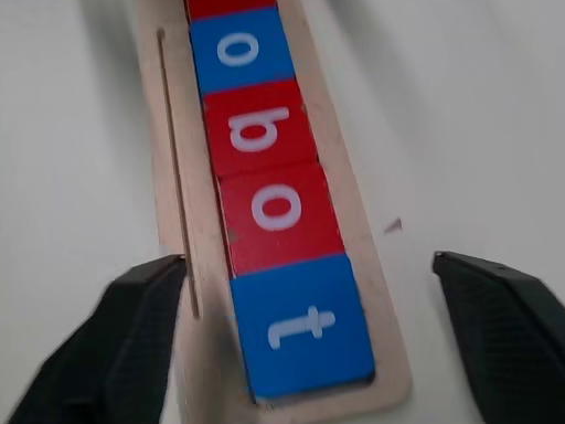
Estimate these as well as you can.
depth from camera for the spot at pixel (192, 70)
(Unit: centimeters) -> 14.9 cm.
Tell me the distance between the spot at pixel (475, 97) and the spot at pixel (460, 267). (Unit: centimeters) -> 8.2 cm.
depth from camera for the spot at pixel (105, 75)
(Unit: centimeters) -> 15.7 cm.
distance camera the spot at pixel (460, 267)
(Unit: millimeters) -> 93 mm.
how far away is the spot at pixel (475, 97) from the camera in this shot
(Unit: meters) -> 0.151 m.
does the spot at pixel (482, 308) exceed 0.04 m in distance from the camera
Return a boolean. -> True
